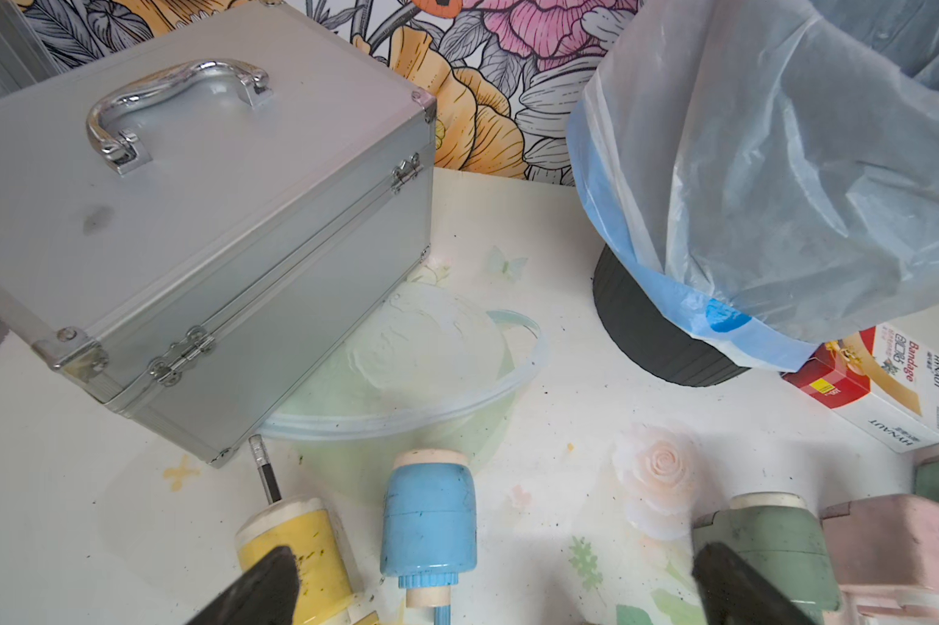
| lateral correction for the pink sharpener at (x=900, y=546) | Right. |
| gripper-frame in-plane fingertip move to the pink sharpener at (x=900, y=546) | Right 0.29 m / down 0.17 m. |
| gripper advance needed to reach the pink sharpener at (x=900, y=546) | 0.14 m. |
